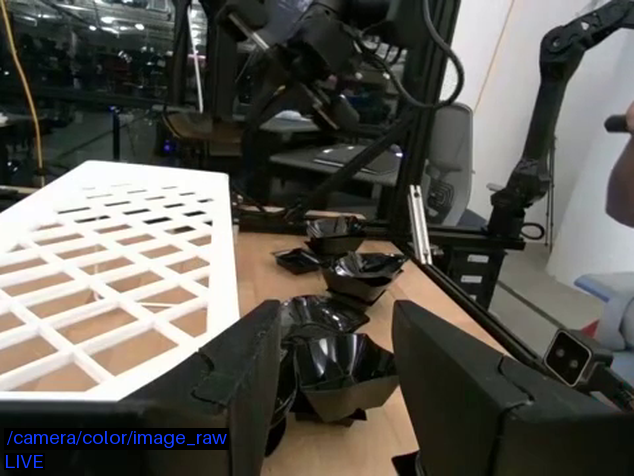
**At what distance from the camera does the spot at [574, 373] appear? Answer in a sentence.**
That's 16.3 inches.

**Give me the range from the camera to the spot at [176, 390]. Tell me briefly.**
2.3 inches from the camera.

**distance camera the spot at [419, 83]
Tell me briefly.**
29.5 inches, roughly.

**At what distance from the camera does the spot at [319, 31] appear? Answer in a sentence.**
Its depth is about 16.4 inches.

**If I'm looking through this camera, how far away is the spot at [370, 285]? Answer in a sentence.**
The spot at [370, 285] sits about 20.2 inches away.

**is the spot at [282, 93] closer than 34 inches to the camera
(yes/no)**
yes

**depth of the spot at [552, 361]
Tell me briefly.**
Close to 17.3 inches.

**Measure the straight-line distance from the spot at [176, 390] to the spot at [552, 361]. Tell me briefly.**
About 18.5 inches, straight-line.

